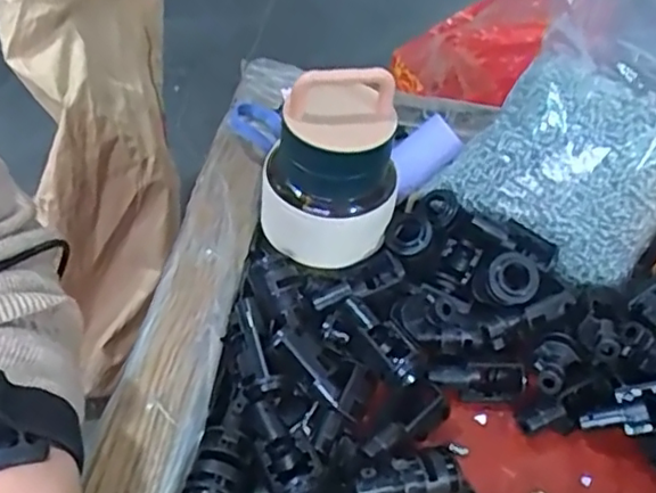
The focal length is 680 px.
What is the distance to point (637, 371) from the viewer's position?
1.181 feet

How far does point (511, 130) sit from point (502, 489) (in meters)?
0.205

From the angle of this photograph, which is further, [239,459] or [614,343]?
[614,343]

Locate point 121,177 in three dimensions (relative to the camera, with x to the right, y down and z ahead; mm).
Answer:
(-263, -88, 867)

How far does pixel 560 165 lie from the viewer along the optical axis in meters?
0.390

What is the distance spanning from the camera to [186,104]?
6.001ft

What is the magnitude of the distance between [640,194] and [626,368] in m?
0.101

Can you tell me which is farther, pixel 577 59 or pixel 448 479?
pixel 577 59

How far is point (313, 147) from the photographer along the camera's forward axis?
13.56 inches

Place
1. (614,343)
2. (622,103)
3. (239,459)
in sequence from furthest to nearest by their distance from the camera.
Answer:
(622,103), (614,343), (239,459)

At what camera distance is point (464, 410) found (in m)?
0.371

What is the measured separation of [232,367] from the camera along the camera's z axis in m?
0.362

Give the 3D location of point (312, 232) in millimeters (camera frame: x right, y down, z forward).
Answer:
(-8, -7, 373)

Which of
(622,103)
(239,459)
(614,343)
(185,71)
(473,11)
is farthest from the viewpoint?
(185,71)

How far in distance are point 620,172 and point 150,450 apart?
291 mm

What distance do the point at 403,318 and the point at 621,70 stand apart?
20.2 centimetres

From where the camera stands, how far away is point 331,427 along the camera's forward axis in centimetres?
33.9

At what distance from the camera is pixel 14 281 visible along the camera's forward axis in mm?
289

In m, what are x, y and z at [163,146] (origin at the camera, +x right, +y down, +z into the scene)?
(-0.225, -0.137, 0.933)

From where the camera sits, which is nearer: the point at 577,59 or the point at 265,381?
the point at 265,381

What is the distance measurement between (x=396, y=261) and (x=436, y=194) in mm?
66

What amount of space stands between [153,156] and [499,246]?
61.2 cm

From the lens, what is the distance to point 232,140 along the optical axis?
475 mm
